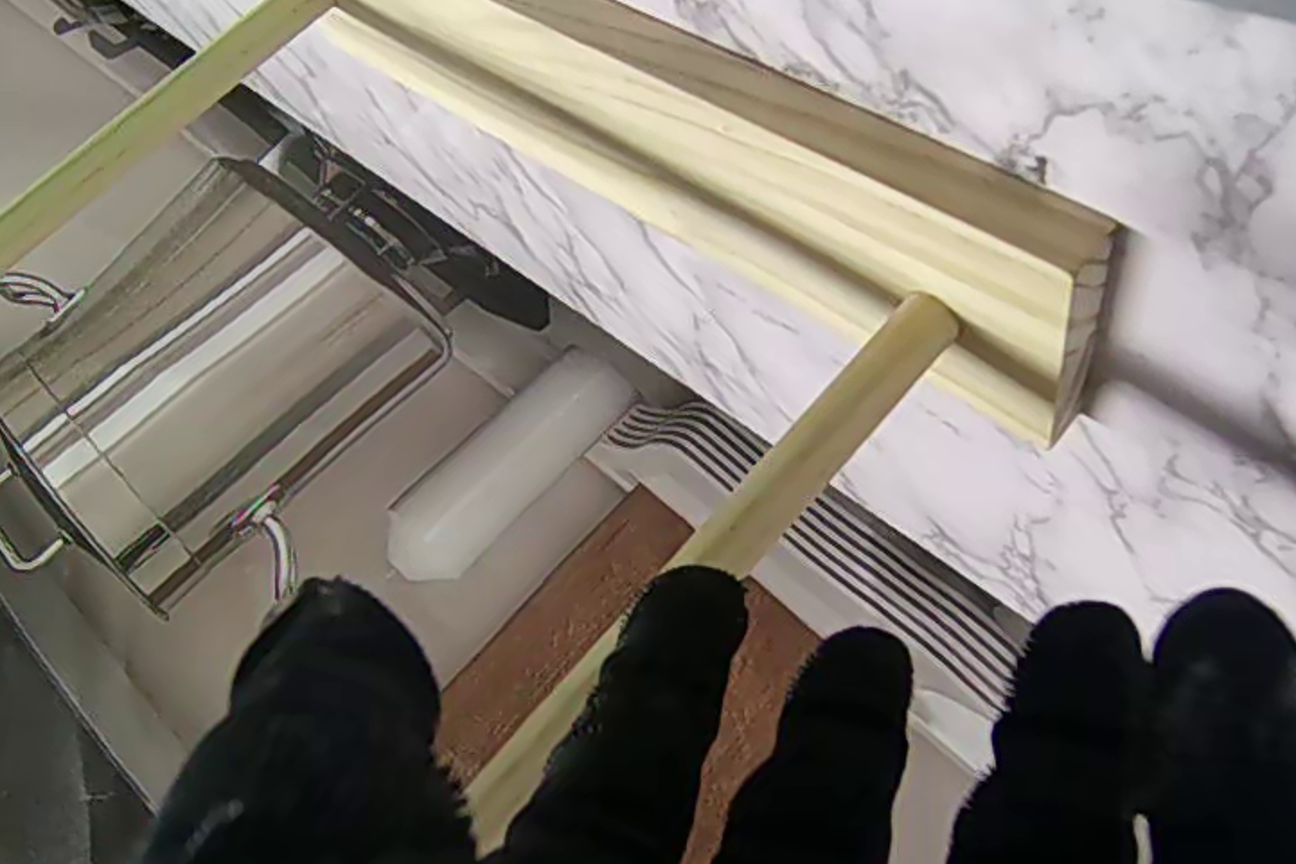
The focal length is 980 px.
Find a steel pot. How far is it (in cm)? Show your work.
Pixel: (200, 378)
Edge pixels: (71, 542), (304, 201)
Apparent span = sqrt((304 - 71)^2 + (542 - 201)^2) = 413 px
Physical span: about 27.2 cm
Distance = focal length * physical span / apparent span = 980 * 27.2 / 413 = 64.5 cm
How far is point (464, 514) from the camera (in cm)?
54.3
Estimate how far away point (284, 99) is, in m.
0.639
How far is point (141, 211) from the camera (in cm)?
70.8
